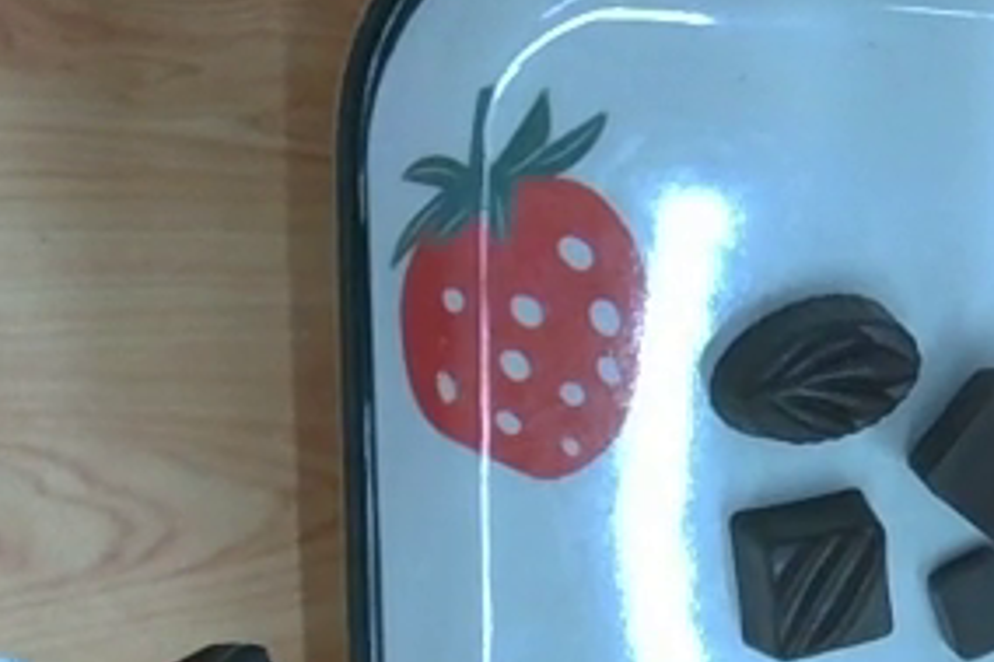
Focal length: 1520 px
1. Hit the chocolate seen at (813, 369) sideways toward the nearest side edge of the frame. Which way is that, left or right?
right
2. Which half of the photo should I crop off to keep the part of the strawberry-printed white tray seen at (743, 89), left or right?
left
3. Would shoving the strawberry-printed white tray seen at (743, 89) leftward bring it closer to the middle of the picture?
yes
